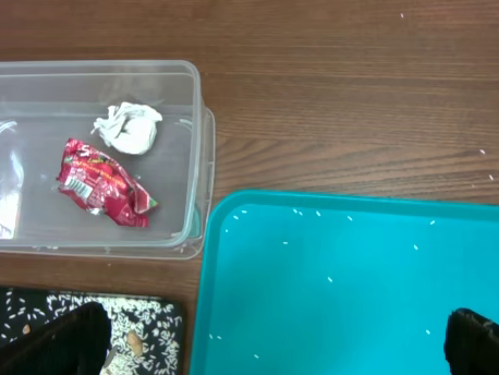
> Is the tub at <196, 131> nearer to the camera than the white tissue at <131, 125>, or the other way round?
the tub
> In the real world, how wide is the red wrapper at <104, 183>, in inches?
about 2.5 in
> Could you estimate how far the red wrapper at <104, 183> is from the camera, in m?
about 0.409 m
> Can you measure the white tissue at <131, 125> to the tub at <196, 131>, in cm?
about 12.4 cm
